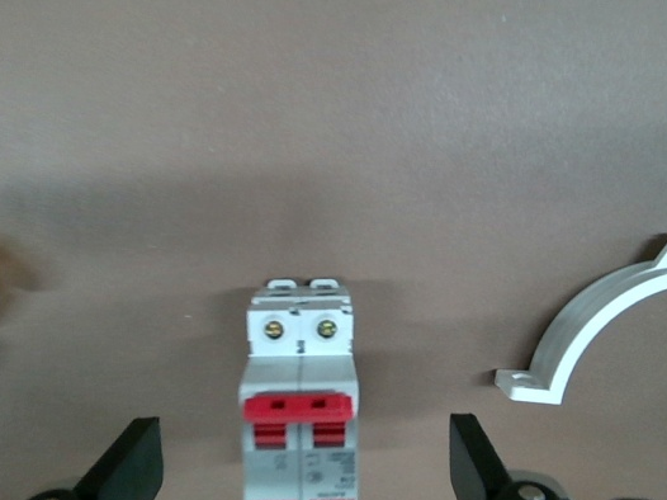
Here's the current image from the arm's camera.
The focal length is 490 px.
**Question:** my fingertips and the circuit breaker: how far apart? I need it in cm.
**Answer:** Close to 2.5 cm.

